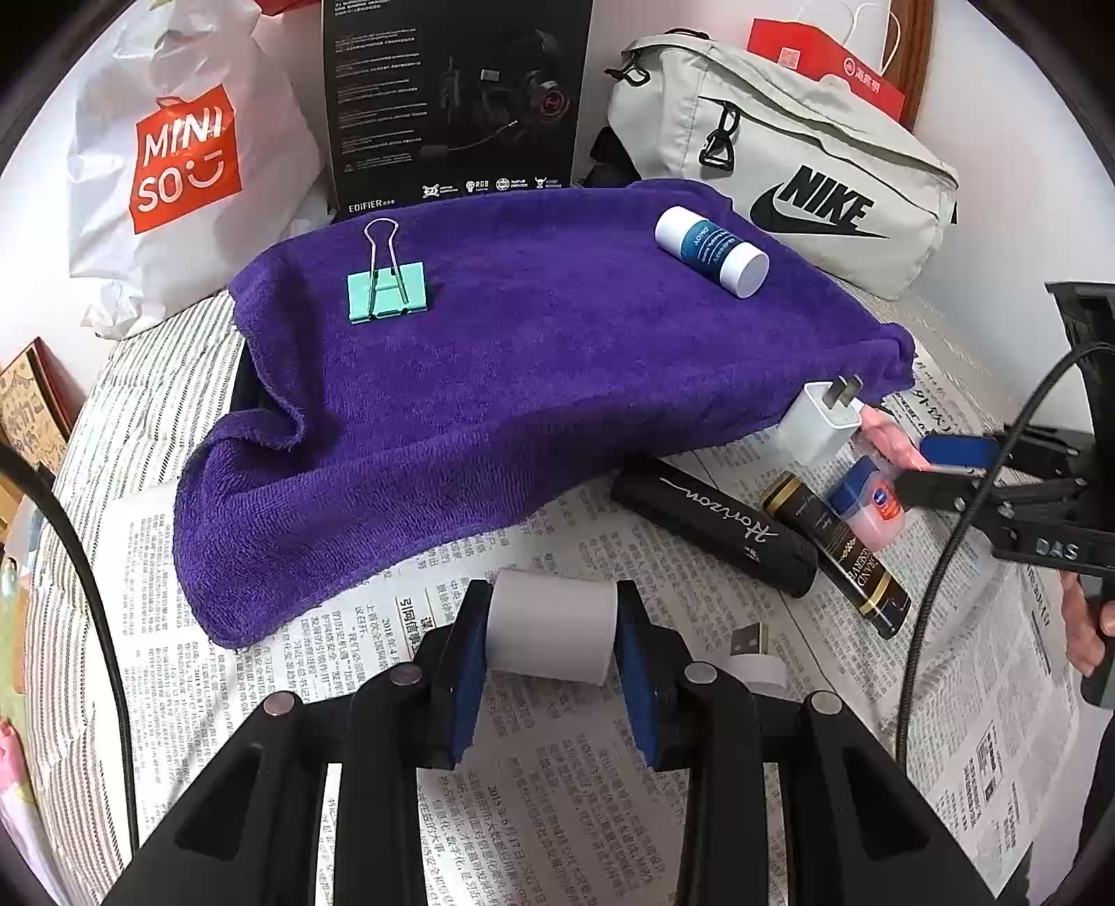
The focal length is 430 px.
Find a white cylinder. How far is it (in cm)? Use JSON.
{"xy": [551, 629], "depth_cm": 9.8}
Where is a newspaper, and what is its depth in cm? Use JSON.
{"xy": [557, 800], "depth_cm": 9.3}
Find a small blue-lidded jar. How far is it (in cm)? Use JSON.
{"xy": [867, 499], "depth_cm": 13.6}
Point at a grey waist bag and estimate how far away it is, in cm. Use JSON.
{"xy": [801, 166], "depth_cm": 23.9}
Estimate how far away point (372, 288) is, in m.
0.190
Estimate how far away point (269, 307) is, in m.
0.159
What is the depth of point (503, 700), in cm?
11.1
